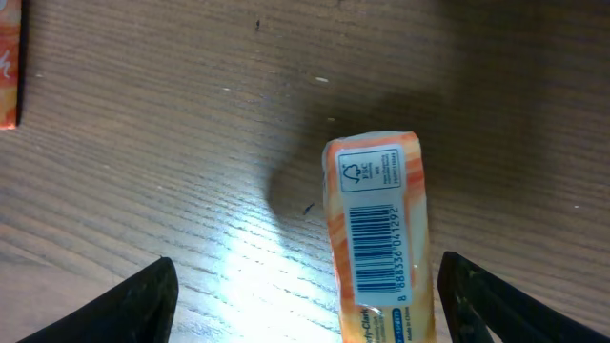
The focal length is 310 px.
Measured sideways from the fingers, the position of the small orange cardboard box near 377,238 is 0.021 m right.
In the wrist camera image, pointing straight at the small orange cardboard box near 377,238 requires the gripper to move up.
